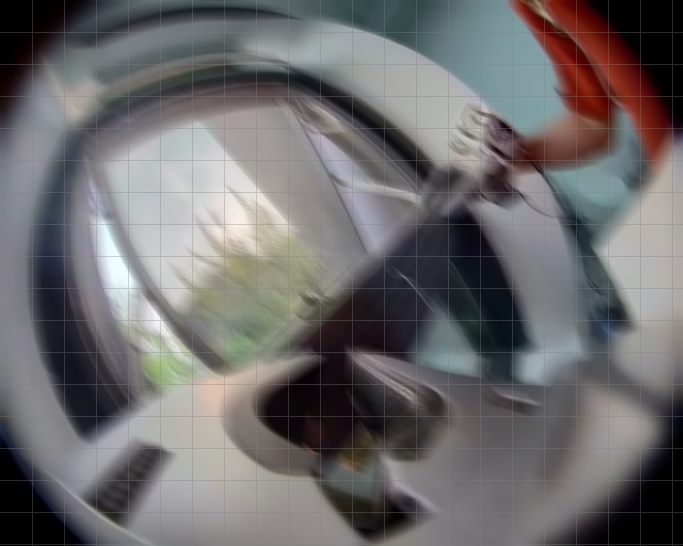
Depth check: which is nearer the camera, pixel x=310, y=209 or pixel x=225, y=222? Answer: Pixel x=225, y=222 sits closer.
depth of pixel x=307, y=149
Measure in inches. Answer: 20.6 inches.
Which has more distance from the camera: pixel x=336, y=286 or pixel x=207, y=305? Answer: That would be pixel x=336, y=286.
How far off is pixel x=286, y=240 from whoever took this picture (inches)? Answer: Estimated at 19.6 inches.
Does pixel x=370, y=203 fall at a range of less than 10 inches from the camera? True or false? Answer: false
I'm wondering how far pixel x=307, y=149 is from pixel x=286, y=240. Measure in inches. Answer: My estimate is 14.4 inches.
